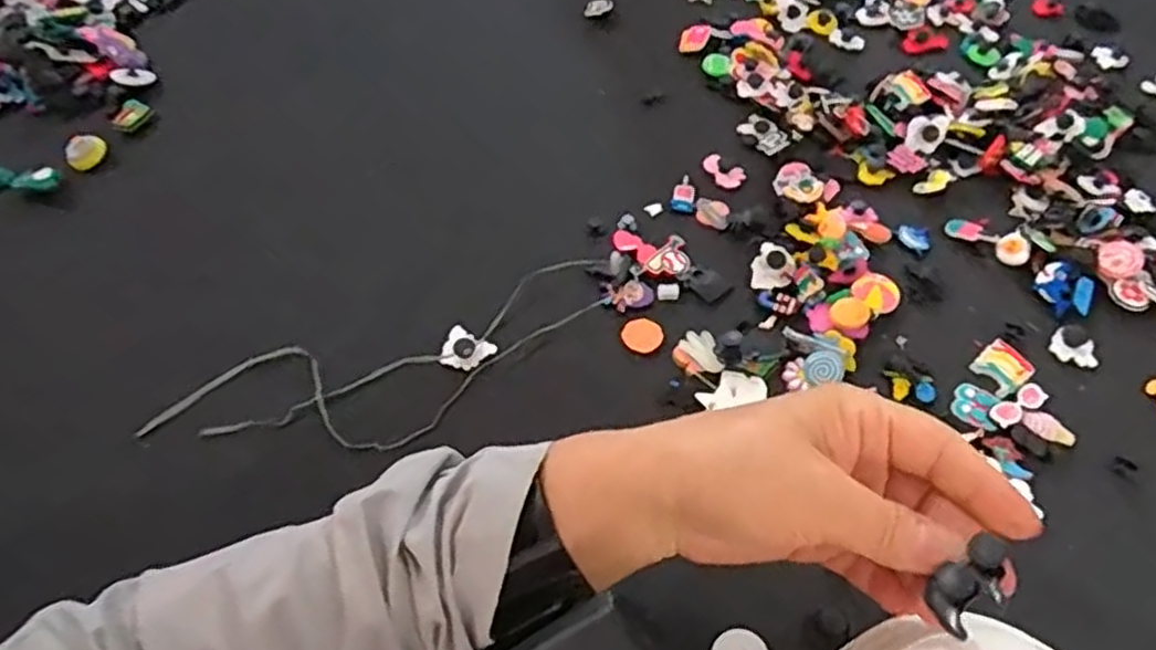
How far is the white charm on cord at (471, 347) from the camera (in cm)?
43.2
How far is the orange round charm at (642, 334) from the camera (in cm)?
44.4
